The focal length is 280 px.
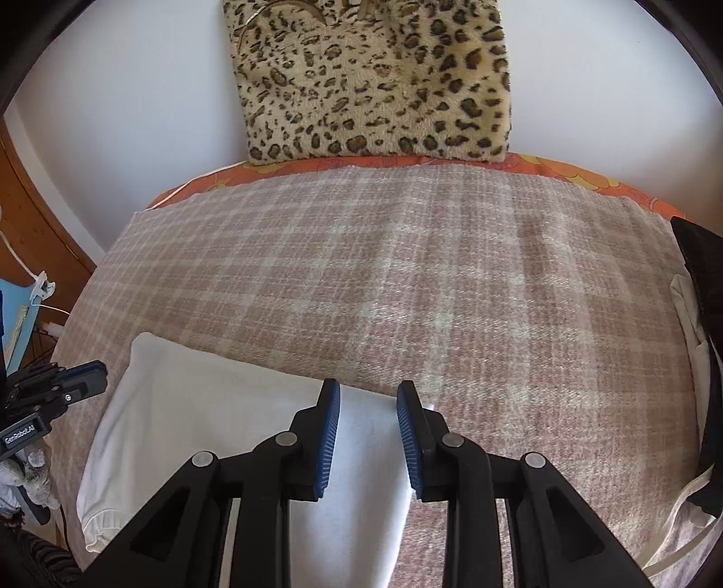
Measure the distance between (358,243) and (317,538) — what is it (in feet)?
0.636

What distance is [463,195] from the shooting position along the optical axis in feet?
0.725

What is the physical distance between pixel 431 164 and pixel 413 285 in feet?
0.579

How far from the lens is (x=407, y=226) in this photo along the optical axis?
20.8 cm

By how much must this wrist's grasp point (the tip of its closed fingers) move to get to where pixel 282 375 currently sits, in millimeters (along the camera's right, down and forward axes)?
(-46, -2, 17)

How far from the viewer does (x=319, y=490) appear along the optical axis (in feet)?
0.210

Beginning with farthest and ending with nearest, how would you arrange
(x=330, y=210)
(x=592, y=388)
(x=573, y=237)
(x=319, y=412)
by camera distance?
(x=330, y=210)
(x=573, y=237)
(x=592, y=388)
(x=319, y=412)

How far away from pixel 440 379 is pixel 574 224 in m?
0.186

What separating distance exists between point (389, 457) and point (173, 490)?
0.298ft

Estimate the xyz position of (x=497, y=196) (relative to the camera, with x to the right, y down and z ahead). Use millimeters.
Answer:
(120, -105, 214)

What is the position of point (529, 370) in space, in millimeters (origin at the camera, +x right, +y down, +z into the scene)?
(91, 31, 132)

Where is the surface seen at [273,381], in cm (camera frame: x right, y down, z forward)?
(-5.0, 3.7, 14.3)

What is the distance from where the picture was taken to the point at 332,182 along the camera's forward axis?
270 millimetres

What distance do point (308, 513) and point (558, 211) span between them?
11.14 inches

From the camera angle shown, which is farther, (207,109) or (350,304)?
(207,109)

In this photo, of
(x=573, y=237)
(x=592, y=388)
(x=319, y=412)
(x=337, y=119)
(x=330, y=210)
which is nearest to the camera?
(x=319, y=412)

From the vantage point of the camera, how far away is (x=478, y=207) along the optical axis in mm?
208

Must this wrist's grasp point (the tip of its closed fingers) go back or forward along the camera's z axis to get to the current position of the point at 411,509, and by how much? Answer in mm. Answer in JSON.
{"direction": "back", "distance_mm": 22}

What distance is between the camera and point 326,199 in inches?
10.00

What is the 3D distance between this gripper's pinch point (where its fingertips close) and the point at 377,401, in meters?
0.009

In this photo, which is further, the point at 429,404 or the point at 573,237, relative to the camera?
the point at 573,237

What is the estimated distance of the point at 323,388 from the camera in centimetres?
10.9

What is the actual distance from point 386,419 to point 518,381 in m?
0.074

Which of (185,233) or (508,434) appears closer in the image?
(508,434)

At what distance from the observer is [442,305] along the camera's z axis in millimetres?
165

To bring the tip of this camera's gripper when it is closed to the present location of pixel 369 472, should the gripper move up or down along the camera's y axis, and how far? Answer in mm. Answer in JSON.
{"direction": "down", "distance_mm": 34}

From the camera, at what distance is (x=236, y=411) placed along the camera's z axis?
13.2 cm
